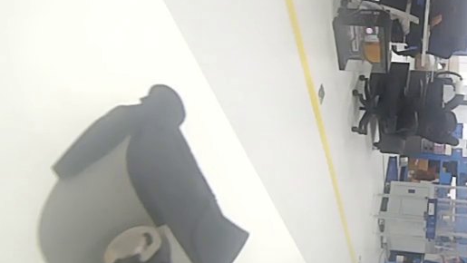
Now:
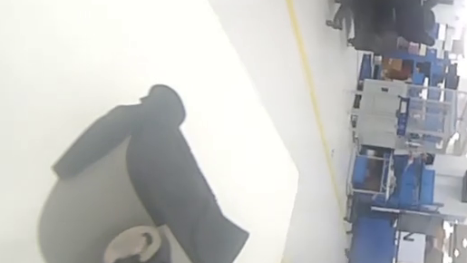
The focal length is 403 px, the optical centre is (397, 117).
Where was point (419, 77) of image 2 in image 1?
[446, 177]
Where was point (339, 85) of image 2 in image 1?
[366, 189]
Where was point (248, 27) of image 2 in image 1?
[277, 138]
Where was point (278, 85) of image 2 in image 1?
[305, 192]
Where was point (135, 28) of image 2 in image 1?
hidden
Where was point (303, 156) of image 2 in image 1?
out of view
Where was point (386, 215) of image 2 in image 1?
out of view
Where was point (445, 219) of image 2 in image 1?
out of view
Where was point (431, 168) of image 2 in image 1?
out of view
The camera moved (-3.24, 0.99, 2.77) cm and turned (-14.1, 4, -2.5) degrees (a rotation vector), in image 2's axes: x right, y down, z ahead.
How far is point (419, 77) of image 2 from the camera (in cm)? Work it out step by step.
Match in image 1: (446, 177)
Lens distortion: small
Without the rotation = (446, 177) rotated by (14.1, -4, 2.5) degrees = (417, 79)
Parallax in x = 417 - 419 = -2 px, too small to triangulate
Depth by eye ≈ 639.7 cm
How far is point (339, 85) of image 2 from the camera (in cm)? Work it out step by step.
Match in image 1: (366, 189)
Lens distortion: small
Without the rotation = (366, 189) rotated by (14.1, -4, 2.5) degrees = (337, 87)
Parallax in x = 337 - 339 = -2 px, too small to triangulate
Depth by eye ≈ 477.7 cm
